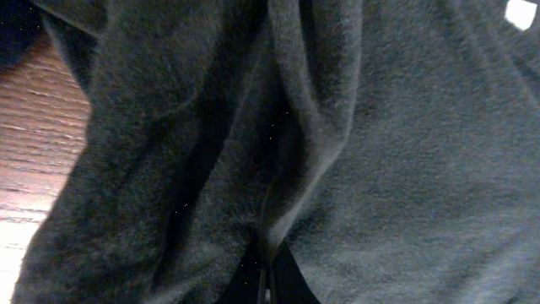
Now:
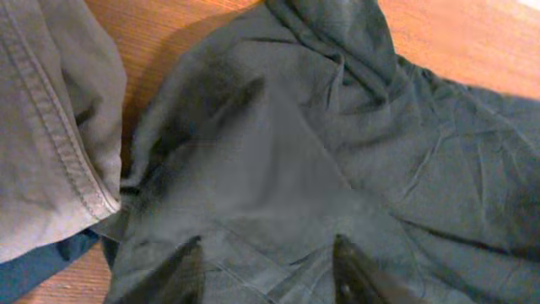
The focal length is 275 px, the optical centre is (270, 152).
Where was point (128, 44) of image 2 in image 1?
out of view
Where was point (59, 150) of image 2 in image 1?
out of view
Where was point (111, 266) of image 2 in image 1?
[91, 94]
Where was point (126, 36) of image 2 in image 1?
out of view
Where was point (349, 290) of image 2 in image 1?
on the gripper
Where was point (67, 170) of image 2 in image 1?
out of view
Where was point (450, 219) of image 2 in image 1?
out of view
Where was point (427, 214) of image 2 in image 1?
out of view
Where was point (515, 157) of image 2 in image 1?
out of view
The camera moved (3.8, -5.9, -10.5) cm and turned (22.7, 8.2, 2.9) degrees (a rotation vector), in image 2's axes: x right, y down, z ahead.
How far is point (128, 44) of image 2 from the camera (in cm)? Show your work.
Same point in image 1: out of view, so can't triangulate
Depth ≈ 21.7 cm
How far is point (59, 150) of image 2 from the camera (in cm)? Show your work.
Same point in image 1: out of view, so can't triangulate
Depth ≈ 13.0 cm
